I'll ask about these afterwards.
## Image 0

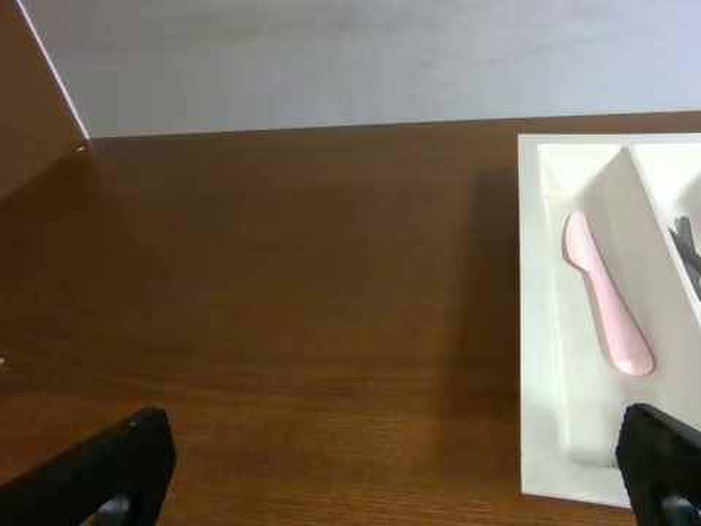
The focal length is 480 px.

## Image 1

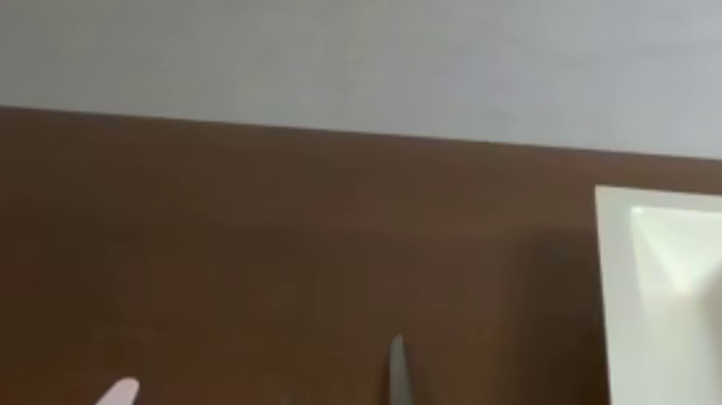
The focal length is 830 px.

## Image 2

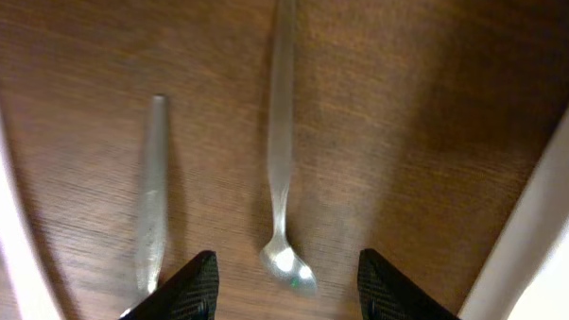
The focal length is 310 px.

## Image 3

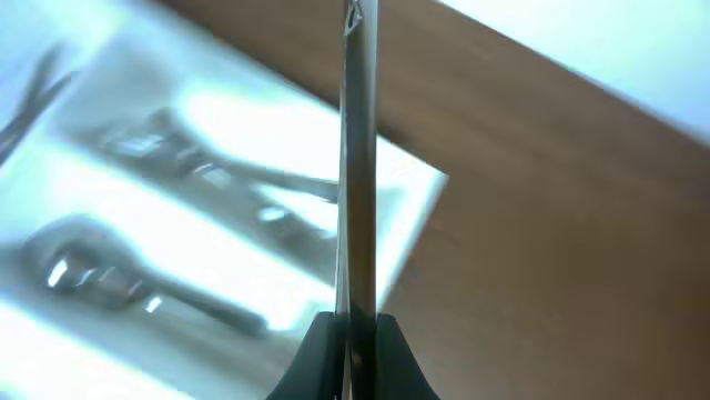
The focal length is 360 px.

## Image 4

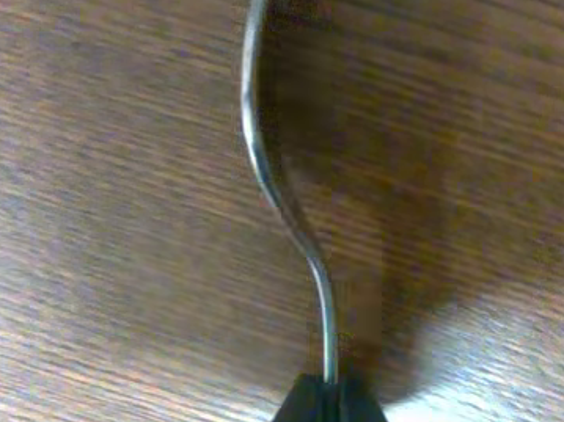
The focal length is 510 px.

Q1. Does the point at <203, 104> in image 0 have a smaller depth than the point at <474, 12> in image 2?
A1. nope

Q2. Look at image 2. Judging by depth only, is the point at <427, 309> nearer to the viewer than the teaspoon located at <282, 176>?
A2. yep

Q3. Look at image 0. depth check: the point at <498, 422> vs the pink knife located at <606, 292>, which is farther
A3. the pink knife located at <606, 292>

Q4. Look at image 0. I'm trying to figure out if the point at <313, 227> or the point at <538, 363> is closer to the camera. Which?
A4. the point at <538, 363>

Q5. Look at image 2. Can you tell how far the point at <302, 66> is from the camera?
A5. 4.8 in

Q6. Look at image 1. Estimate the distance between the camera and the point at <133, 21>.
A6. 25.8 in

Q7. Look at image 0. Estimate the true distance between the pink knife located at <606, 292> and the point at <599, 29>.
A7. 13.5 in

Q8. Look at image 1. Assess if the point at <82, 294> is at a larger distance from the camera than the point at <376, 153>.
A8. nope

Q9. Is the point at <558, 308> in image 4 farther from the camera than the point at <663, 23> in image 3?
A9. nope

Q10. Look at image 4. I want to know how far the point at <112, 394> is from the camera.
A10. 4.2 in

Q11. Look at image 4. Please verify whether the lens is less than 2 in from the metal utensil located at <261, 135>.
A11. nope

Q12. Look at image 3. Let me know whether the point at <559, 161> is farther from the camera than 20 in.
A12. nope

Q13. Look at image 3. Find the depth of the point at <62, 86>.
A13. 11.7 in

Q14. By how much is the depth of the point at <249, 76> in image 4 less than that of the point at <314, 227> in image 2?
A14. 2.0 in

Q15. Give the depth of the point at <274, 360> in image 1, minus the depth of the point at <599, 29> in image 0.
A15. -3.8 in

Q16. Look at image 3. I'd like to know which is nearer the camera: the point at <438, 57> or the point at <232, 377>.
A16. the point at <232, 377>

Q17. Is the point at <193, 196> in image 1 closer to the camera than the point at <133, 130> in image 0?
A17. yep

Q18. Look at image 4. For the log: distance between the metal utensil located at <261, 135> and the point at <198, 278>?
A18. 1.2 in

